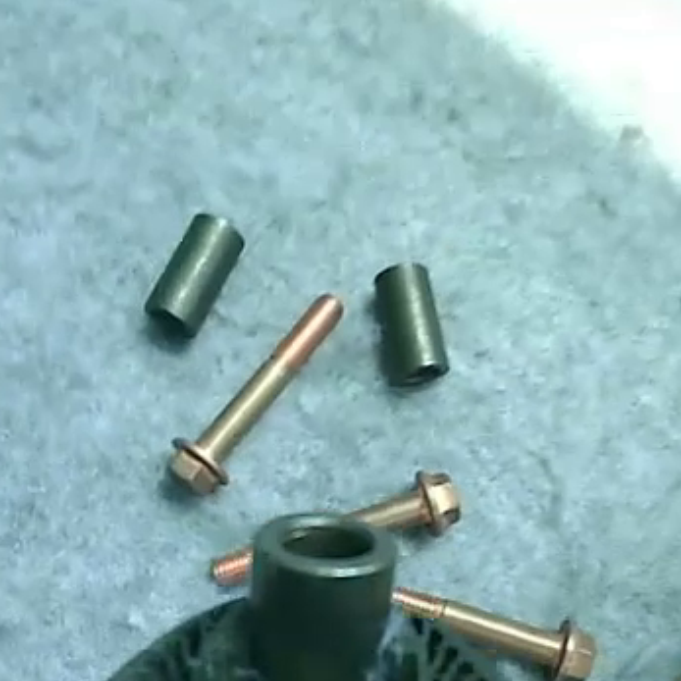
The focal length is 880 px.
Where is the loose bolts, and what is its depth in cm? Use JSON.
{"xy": [489, 632], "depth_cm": 25.8}
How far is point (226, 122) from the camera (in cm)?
29.4
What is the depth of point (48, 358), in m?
0.272
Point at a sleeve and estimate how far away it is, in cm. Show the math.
Pixel: (318, 579)
Endpoints: (253, 657), (380, 667)
Apparent size = √((380 - 253)² + (667 - 657)²) = 127 px
Physical size ≈ 1.6 cm
Depth = focal length × physical size / apparent size = 880 × 1.6 / 127 = 11.1 cm
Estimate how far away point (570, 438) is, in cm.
28.2
